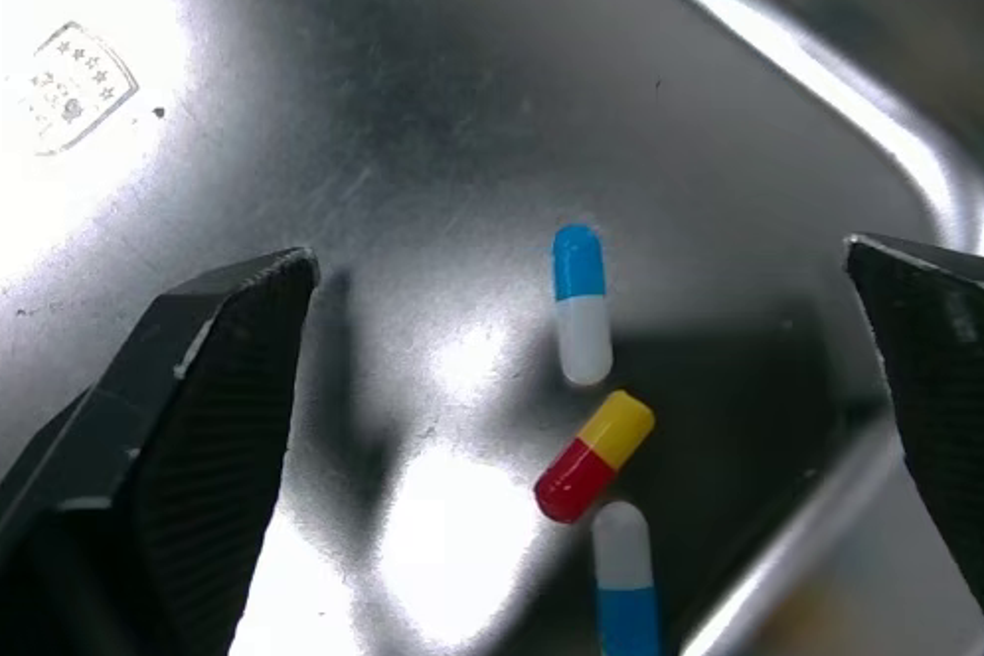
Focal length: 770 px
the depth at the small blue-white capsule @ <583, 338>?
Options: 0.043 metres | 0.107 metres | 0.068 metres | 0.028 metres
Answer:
0.107 metres
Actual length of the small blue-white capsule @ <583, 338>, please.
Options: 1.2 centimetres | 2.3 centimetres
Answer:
2.3 centimetres
